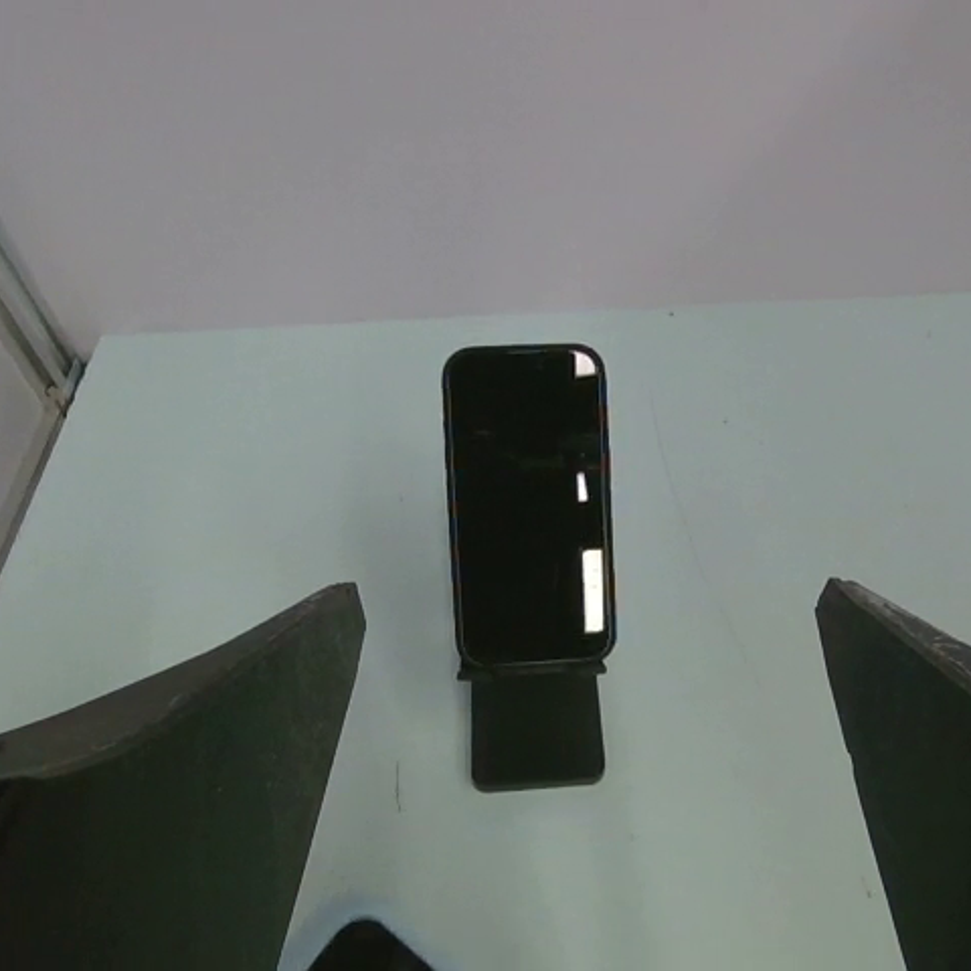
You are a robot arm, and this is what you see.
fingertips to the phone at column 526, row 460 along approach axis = 16cm.
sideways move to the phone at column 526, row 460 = 3cm to the left.
